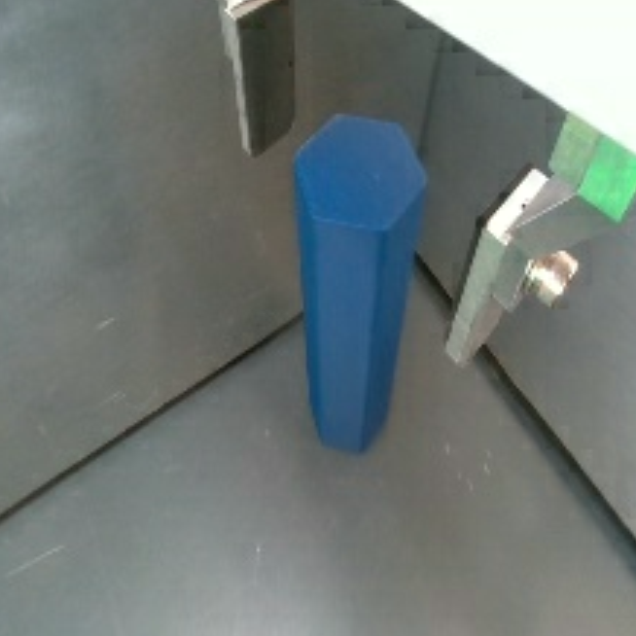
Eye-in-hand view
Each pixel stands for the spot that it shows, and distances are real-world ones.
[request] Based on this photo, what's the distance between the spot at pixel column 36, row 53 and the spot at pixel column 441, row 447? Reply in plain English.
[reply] Straight-line distance, the spot at pixel column 36, row 53 to the spot at pixel column 441, row 447: 284 mm.
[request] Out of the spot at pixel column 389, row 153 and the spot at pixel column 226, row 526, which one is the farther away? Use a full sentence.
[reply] As for the spot at pixel column 389, row 153 and the spot at pixel column 226, row 526, the farther away is the spot at pixel column 226, row 526.
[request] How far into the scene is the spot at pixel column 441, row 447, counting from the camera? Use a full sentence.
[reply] The distance from the camera to the spot at pixel column 441, row 447 is 281 mm.
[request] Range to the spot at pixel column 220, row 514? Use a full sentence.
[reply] The estimated depth of the spot at pixel column 220, row 514 from the camera is 266 mm.
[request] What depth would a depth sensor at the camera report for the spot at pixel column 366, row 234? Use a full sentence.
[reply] From the lens, the spot at pixel column 366, row 234 is about 159 mm away.
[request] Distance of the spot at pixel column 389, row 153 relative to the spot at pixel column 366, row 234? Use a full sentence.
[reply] Going straight from the spot at pixel column 366, row 234 to the spot at pixel column 389, row 153 covers 31 mm.
